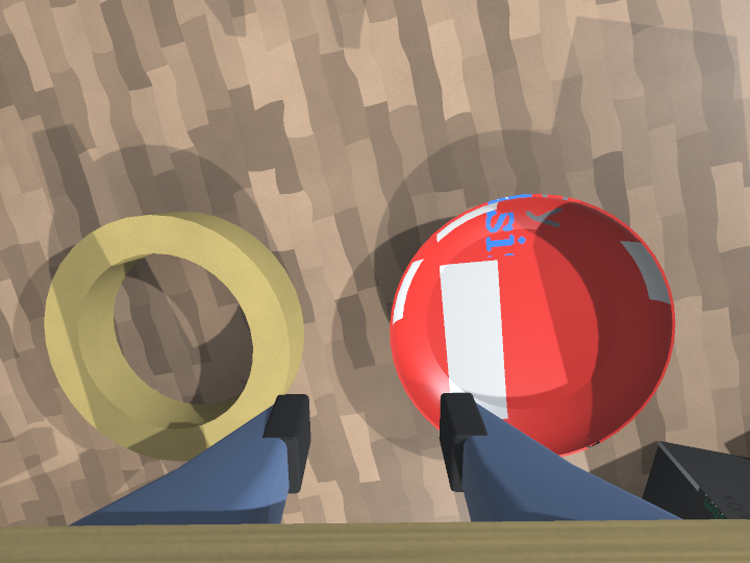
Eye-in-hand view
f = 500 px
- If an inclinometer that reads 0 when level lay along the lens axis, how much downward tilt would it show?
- 77°
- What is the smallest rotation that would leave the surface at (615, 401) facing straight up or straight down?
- 51°
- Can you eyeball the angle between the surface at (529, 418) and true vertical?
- 57°
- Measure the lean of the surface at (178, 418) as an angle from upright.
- 0°
